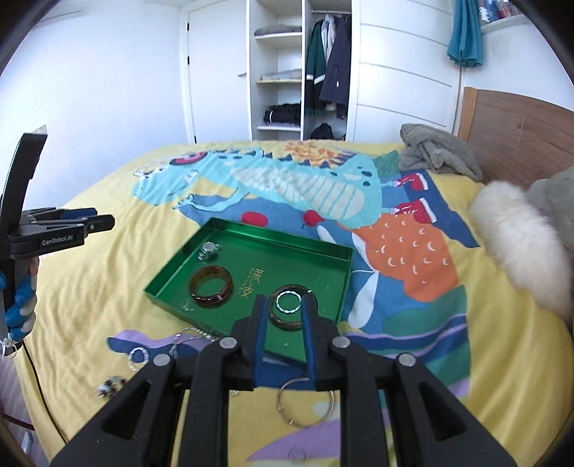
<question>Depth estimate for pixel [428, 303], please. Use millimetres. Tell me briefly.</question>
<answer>From the viewpoint of this photo, pixel [428, 303] is 271 millimetres away.</answer>
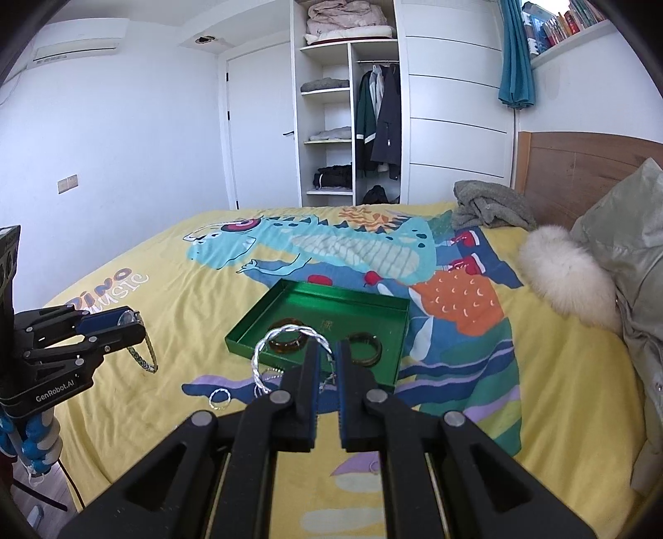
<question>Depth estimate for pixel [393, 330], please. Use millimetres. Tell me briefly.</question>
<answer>From the viewpoint of this photo, pixel [393, 330] is 472 millimetres away.</answer>
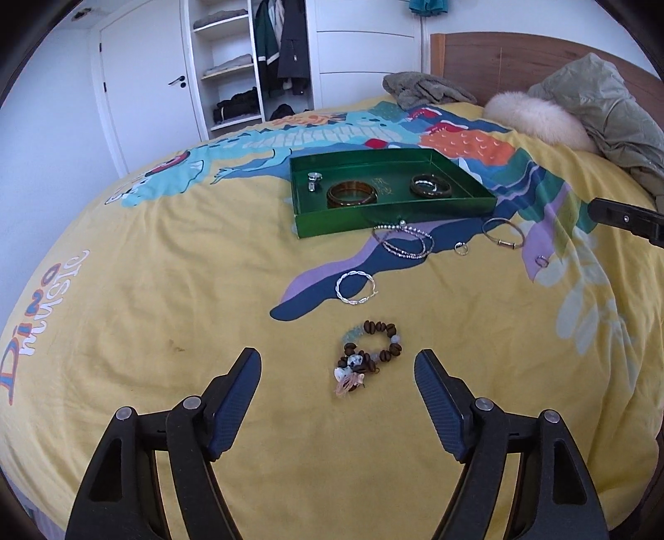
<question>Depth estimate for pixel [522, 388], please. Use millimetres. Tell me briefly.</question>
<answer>From the viewpoint of this photo, pixel [522, 388] is 165 millimetres away.</answer>
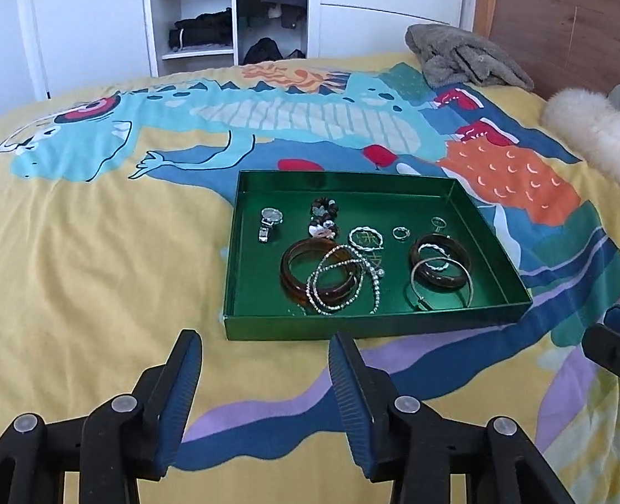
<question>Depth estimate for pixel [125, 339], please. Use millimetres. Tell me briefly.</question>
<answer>From the viewpoint of this photo, pixel [125, 339] is 261 millimetres away.</answer>
